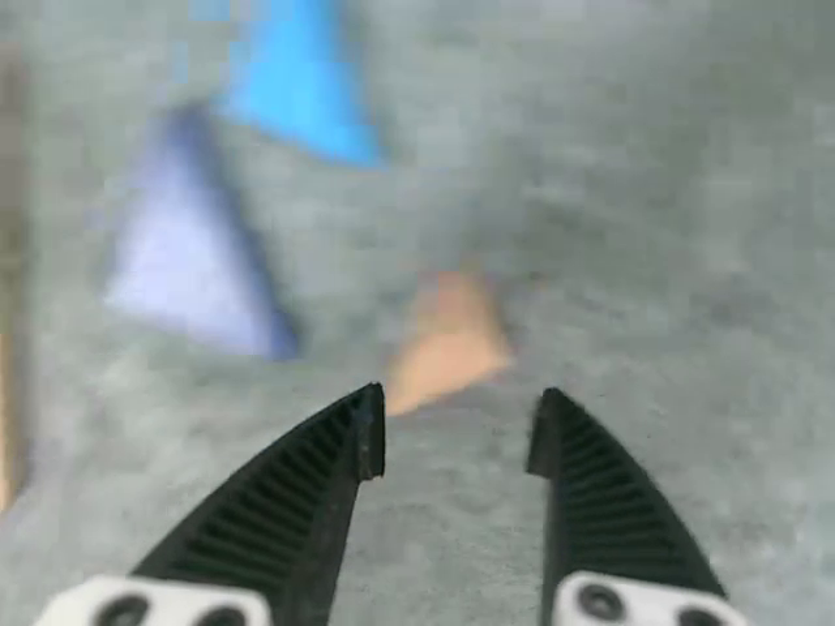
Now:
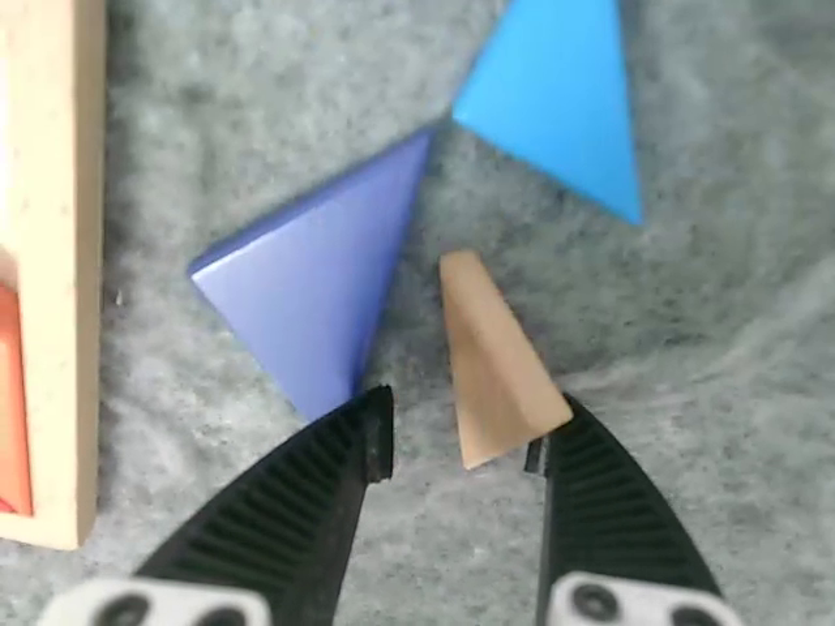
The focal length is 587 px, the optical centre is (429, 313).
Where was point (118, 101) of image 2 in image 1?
[21, 130]
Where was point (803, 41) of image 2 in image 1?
[456, 39]
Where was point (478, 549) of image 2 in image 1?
hidden
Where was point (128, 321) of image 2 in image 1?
[40, 296]
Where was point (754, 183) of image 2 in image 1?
[457, 138]
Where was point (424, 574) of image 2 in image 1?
hidden
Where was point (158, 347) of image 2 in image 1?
[64, 316]
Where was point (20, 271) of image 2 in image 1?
out of view
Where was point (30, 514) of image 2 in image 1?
out of view
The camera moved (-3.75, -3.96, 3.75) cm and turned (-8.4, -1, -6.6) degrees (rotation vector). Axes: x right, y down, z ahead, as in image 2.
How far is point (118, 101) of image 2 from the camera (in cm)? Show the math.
Match in image 1: (21, 130)
Lens distortion: small
Corrected for the turn = (21, 130) rotated by (8.4, 1, 6.6) degrees = (40, -16)
Parallax in y = -16 - 101 = -117 px
Pixels from centre = -16 - 313 = -329 px
Depth = (focal length · move down - pixels from centre · move ahead) / parallax = (587 · (-3.96) - (-329) · 3.75) / (-117) = (-2324.52 - (-1233.75)) / (-117) = -1090.77 / (-117) = 9.3 cm
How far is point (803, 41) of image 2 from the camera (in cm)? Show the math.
Match in image 1: (456, 39)
Lens distortion: small
Corrected for the turn = (456, 39) rotated by (8.4, 1, 6.6) degrees = (508, -69)
Parallax in x = 508 - 803 = -295 px
Pixels from centre = 508 - 429 = 79 px
Depth = (focal length · move right - pixels from centre · move ahead) / parallax = (587 · (-3.75) - 79 · 3.75) / (-295) = (-2201.25 - 296.25) / (-295) = -2497.5 / (-295) = 8.5 cm
